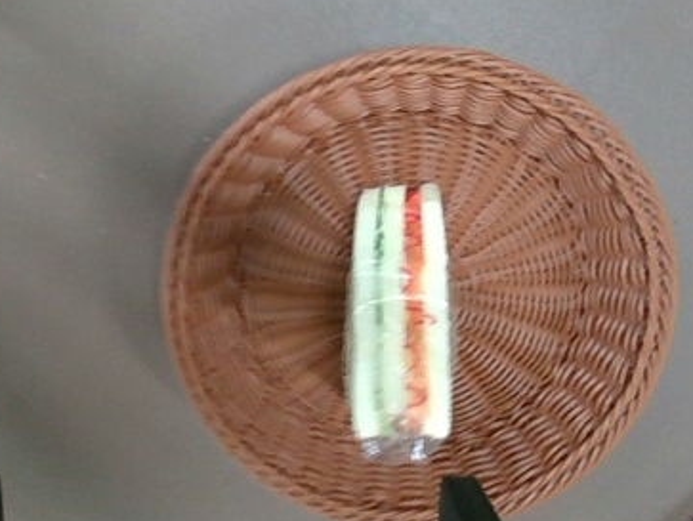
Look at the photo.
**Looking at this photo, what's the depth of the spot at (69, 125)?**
The camera is 46.0 cm from the spot at (69, 125).

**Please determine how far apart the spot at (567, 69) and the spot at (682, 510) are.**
Looks like 30.9 cm.

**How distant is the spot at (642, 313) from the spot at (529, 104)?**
approx 13.7 cm

